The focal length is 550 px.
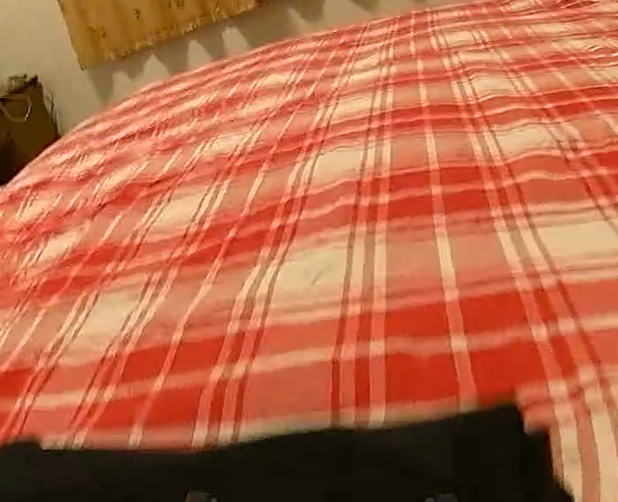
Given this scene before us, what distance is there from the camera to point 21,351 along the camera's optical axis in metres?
0.39

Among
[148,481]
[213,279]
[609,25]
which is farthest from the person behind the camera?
[609,25]

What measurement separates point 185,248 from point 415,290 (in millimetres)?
218

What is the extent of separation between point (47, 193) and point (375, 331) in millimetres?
696

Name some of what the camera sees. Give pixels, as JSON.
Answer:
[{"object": "pants", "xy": [277, 482]}]

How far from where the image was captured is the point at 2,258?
0.62 m

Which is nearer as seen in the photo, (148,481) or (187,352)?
(148,481)

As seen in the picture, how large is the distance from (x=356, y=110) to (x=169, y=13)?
192.2cm

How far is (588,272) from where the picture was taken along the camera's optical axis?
10.23 inches

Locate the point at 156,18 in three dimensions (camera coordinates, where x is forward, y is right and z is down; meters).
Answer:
(2.199, -0.662, -1.061)

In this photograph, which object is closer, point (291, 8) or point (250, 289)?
point (250, 289)

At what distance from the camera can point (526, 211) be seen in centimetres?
33.2

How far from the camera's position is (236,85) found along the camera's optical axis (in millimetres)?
992

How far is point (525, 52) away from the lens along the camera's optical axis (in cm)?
68.4

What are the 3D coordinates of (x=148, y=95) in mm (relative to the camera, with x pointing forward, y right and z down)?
(1342, -412, -420)

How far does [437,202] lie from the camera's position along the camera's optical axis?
1.228 feet

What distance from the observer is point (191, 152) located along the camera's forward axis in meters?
0.69

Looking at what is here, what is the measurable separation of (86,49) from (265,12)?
0.86 m
